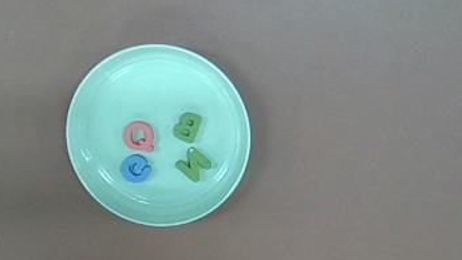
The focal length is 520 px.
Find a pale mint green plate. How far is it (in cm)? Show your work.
Position in the image: (165, 87)
Edge pixels: (67, 135), (249, 135)
Span in the image = 249 - 67 = 182 px
Actual span ≈ 19.6 cm
Distance = focal length * actual span / span in the image = 520 * 19.6 / 182 = 56.0 cm
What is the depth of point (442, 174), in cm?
59.4
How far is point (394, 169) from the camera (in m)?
0.59
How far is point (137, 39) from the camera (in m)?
0.55
